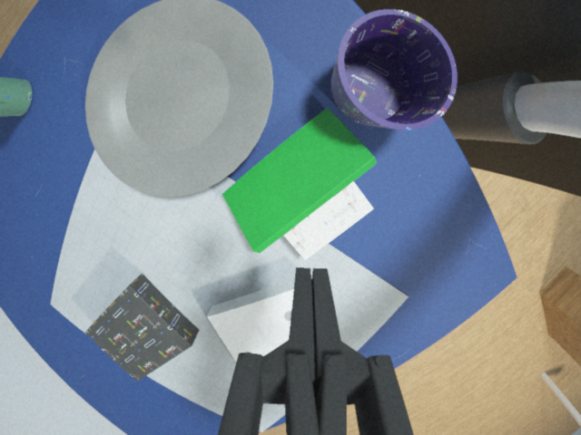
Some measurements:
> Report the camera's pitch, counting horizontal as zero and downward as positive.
75 degrees
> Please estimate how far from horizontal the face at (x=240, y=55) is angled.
24 degrees
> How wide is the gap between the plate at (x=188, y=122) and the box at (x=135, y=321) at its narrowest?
11.0 centimetres
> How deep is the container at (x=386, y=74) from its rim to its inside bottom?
9.1 centimetres
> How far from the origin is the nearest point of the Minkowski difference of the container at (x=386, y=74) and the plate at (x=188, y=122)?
5.5 centimetres
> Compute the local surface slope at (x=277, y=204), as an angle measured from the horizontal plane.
36 degrees
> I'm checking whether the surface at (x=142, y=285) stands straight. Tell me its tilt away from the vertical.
0 degrees
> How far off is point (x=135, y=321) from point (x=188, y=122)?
24.4 centimetres
